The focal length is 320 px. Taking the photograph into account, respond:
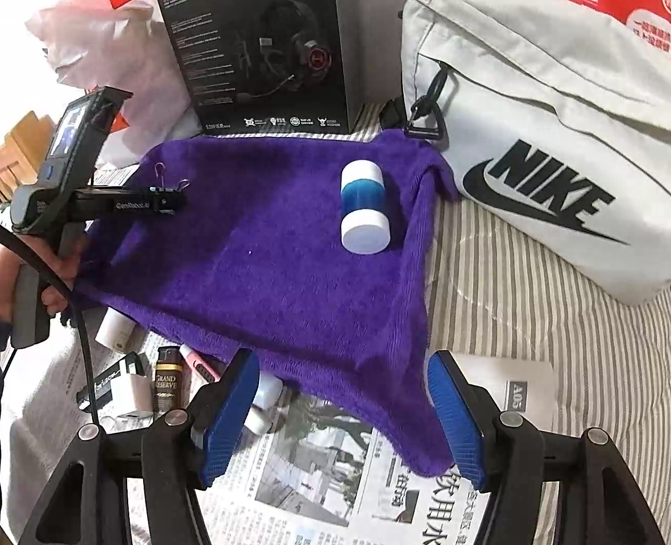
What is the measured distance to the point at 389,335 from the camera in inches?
7.01

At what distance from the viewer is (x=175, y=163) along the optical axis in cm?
33.7

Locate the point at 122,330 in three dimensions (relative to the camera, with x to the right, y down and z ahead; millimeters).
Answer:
(-178, 48, 219)

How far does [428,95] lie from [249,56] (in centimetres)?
21.1

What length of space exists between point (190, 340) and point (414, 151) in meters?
0.23

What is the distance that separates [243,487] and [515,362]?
7.72 inches

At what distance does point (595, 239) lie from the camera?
0.578 ft

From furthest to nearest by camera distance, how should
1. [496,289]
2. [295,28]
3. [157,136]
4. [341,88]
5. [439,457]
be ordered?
[157,136] → [341,88] → [295,28] → [496,289] → [439,457]

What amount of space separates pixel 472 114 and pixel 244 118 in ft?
0.93

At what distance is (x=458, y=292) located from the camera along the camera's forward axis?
224mm

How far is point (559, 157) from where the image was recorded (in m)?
0.17

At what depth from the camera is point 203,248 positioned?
271 millimetres

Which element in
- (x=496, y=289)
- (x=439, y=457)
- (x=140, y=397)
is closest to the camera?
(x=439, y=457)

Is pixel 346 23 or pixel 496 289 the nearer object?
pixel 496 289

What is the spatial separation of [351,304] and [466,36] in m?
0.22

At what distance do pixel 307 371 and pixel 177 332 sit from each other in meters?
0.10

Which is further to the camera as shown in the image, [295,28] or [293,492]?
[295,28]

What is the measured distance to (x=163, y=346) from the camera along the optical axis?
21.4 cm

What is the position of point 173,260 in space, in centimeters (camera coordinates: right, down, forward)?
(-15.1, -1.1, 26.9)

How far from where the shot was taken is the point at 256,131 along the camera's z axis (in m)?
0.37

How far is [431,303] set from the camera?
0.727 feet

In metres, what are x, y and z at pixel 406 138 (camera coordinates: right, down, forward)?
(0.063, -0.121, 0.265)
